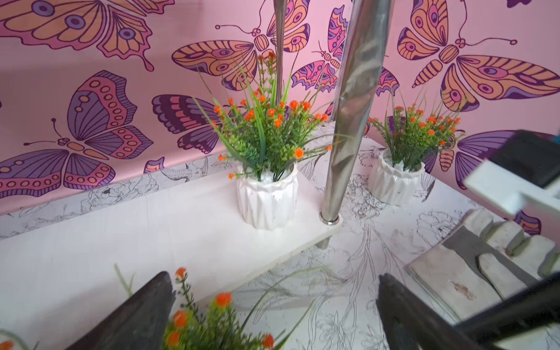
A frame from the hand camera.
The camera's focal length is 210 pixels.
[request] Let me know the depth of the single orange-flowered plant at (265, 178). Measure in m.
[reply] 0.268
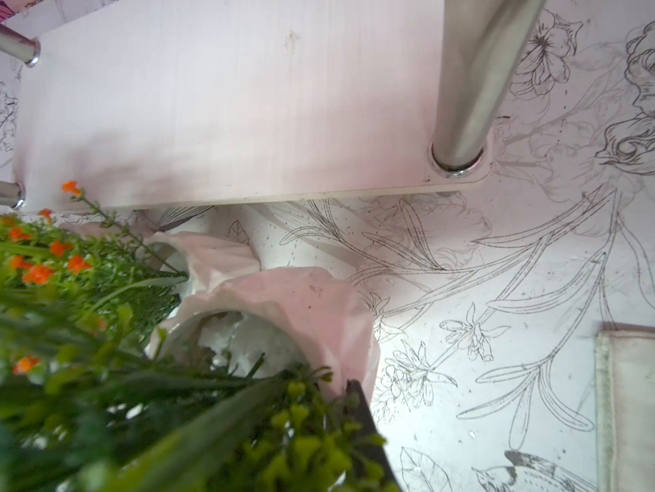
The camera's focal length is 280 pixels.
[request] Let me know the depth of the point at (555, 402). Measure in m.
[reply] 0.186
